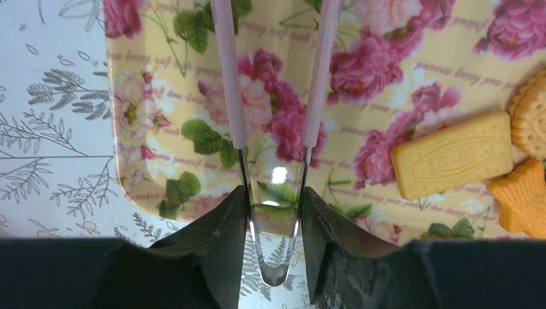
**From the camera's point of view, which way should the gripper move to get away from the orange block sweet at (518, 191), right or left?**
left

**Would nudging the orange block sweet a little to the right in the camera's view make the gap between the orange block sweet and the gripper larger or smaller?**
larger

